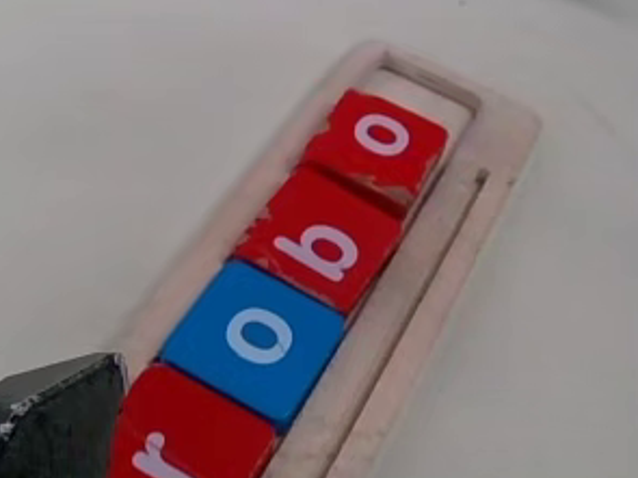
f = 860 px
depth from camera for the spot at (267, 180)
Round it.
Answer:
~9in.
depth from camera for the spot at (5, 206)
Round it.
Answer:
~8in.
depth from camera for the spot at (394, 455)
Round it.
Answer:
~7in.
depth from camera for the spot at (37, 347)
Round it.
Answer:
~7in.
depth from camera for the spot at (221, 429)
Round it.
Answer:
~7in.
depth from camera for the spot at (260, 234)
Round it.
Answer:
~8in.
